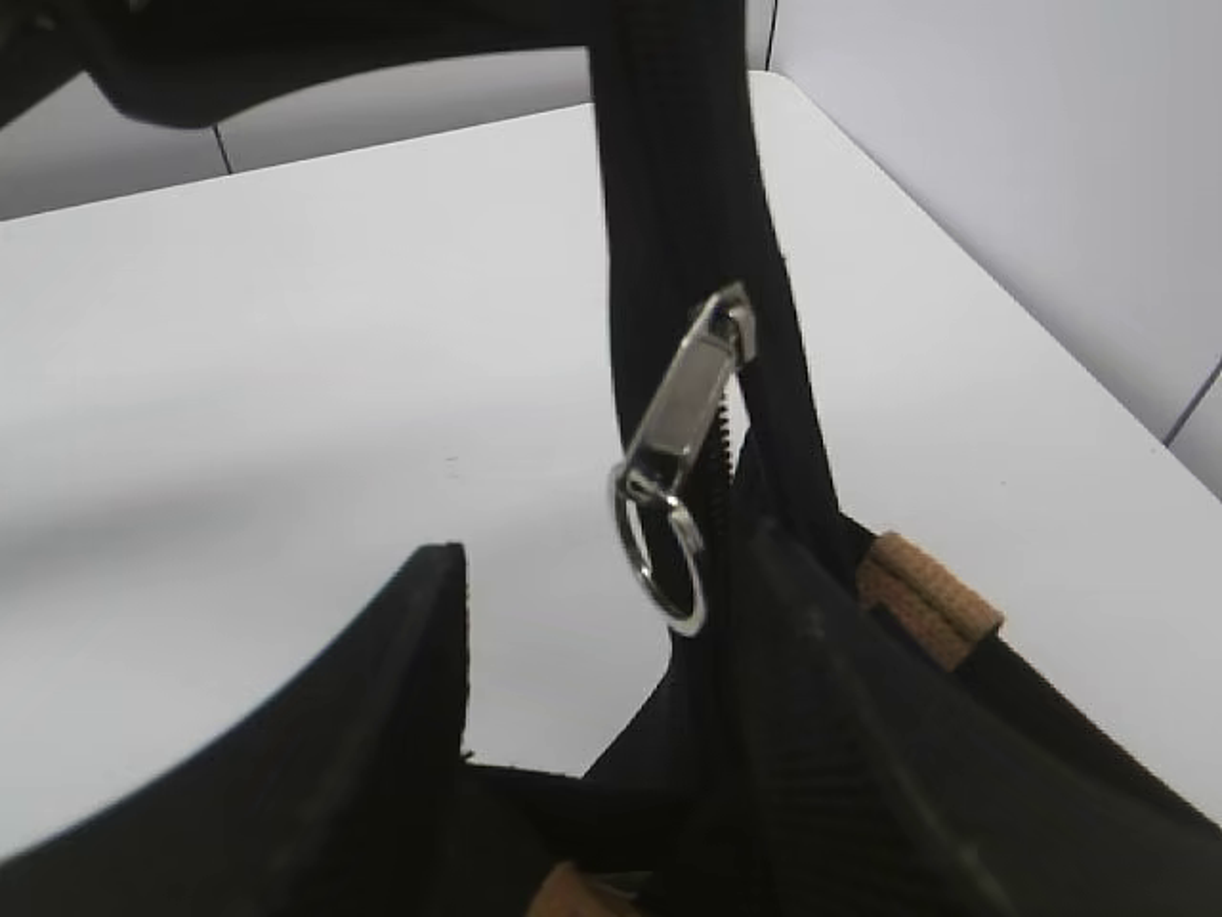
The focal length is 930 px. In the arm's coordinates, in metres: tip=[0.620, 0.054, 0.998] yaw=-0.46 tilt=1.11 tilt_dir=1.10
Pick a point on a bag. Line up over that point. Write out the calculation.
Bag: pixel (842, 749)
Where the gripper would land: (596, 767)
Error right in the image ≈ 0.018 m
Error up in the image ≈ -0.028 m
Image right, in the arm's axes = (cos(yaw), sin(yaw)) = (cos(-0.46), sin(-0.46)) = (0.896, -0.444)
Image up, in the arm's axes = (-sin(yaw), cos(yaw)) = (0.444, 0.896)
Move = error right * image right + error up * image up = 0.018 * (0.896, -0.444) + (-0.028) * (0.444, 0.896) = (0.004, -0.033) m
Goal = tip + move = (0.620, 0.054) + (0.004, -0.033) = (0.624, 0.021) m
Distance to move = sqrt(0.004^2 + (-0.033)^2) = 0.033 m
Lined up before moving (within 0.02 m)? 0.033 >= 0.02, so no
